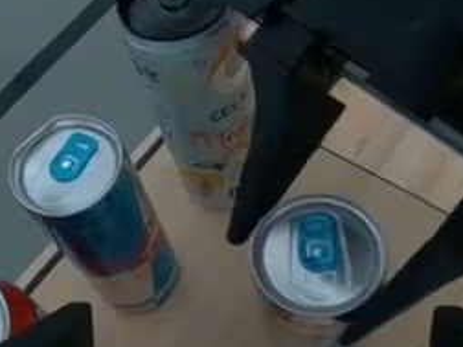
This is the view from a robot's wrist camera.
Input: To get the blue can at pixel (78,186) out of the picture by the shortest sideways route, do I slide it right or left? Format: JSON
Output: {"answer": "left"}
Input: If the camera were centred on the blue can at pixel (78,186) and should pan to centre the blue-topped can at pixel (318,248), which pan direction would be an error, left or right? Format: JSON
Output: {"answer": "left"}
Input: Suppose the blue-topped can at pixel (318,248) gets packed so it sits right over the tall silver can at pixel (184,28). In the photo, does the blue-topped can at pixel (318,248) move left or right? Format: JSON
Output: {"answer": "left"}
